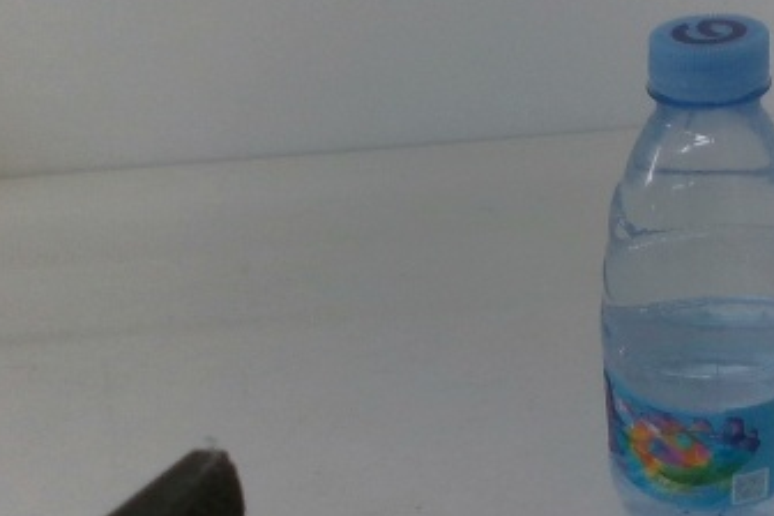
Input: When carrying the blue cap seen at 708,47 past obstacles, does the arm need more clearance than with the bottle seen at 708,316?
A) yes B) no
Output: B
Input: Suppose someone pokes the blue cap seen at 708,47 so it slides left in the picture; does it go toward the centre or away from the centre of the frame?
A) toward the centre B) away from the centre
Output: A
Input: If each had a box made to fit it snugly and you swapped their boxes, which would not fit in its new box, the blue cap seen at 708,47 or the bottle seen at 708,316?
A) the bottle B) the blue cap
Output: A
